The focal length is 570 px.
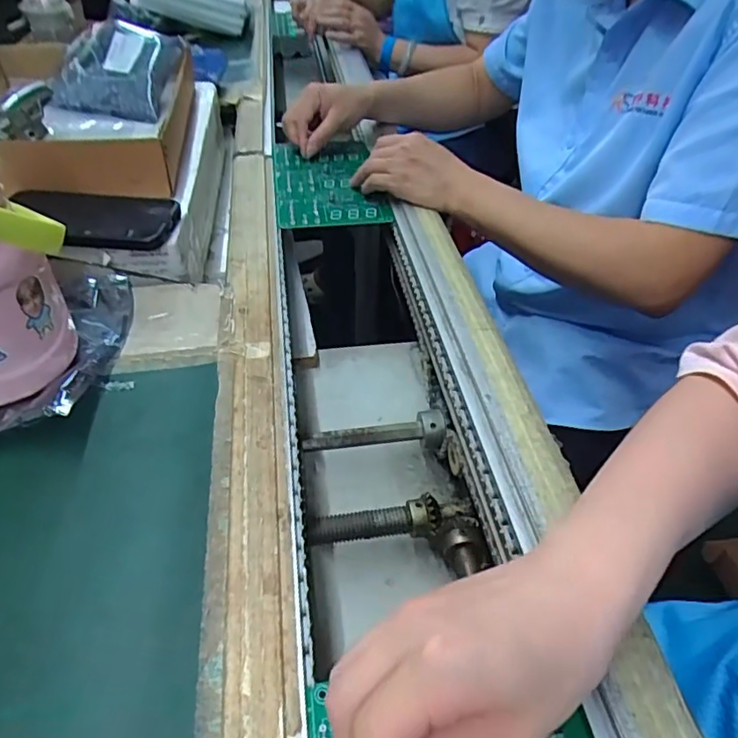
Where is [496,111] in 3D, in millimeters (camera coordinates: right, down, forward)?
(186, -374, 828)

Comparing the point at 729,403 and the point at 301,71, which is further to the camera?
the point at 301,71

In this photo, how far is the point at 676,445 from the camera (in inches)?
12.40

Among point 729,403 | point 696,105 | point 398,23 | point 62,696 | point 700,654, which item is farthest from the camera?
point 398,23

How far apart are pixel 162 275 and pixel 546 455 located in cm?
35.6

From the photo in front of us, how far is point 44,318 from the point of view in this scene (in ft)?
1.243

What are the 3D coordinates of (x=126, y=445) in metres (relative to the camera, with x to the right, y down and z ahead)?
(-0.157, 0.050, 0.368)

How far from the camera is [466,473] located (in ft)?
1.364

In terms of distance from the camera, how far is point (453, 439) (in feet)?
1.441

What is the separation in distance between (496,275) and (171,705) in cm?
64.3

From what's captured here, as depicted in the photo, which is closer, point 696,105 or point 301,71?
point 696,105

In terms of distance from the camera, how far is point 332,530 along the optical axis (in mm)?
417

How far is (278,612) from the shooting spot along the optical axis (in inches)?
11.47

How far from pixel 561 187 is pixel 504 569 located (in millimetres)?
472

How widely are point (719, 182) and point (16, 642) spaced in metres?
0.562

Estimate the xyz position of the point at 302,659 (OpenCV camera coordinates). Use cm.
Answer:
(-3.3, 14.3, 28.2)

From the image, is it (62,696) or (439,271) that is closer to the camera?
(62,696)

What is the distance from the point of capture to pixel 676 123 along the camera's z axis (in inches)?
19.33

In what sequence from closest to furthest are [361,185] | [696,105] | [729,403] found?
[729,403]
[696,105]
[361,185]

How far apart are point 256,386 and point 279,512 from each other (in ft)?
0.348

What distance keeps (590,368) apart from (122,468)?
523mm

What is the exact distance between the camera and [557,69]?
2.096 ft

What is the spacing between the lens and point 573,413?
677 millimetres
